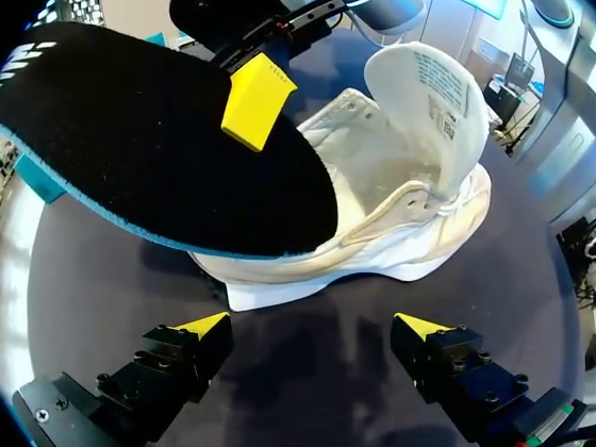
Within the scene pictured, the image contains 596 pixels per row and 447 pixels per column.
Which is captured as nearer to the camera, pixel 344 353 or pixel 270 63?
pixel 270 63

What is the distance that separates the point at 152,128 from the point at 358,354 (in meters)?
0.19

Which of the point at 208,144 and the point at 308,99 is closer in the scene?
the point at 208,144

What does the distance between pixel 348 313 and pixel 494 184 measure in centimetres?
29.9

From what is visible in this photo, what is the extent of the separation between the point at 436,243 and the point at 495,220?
16.5 centimetres

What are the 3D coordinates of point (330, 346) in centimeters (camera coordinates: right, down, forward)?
(2.4, 9.7, 15.7)

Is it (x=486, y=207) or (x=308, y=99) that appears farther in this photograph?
(x=308, y=99)

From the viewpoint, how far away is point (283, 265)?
107 millimetres

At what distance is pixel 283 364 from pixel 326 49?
66.7cm

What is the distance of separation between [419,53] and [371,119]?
0.06 metres

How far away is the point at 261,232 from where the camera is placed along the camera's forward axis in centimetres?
7.5

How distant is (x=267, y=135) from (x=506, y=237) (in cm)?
30.7

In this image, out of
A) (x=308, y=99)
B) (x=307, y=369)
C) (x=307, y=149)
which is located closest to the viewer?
(x=307, y=149)

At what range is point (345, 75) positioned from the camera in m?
0.38

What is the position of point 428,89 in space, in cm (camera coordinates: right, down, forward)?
(6.3, -6.7, 8.3)

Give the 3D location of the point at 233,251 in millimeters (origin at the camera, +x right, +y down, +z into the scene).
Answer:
(-19, 8, 63)

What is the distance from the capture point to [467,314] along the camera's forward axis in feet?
0.53

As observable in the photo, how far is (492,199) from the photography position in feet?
0.75

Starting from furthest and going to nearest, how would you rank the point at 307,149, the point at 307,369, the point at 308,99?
the point at 308,99, the point at 307,369, the point at 307,149

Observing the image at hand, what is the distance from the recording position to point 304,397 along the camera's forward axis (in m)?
0.14

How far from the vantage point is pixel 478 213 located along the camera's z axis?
15.4 centimetres

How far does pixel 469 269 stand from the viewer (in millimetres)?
182

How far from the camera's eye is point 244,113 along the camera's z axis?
79mm
